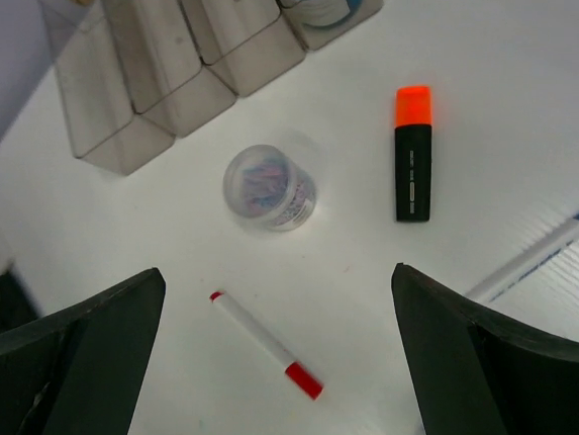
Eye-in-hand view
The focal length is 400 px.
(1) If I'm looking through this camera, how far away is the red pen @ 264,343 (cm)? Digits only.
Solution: 32.0
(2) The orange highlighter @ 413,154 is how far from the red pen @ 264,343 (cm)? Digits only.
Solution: 18.7
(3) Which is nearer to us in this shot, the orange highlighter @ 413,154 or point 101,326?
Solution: point 101,326
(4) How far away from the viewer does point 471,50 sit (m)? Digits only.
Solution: 0.302
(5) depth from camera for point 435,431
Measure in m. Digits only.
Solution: 0.107
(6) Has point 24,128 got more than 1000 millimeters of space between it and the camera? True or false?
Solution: False
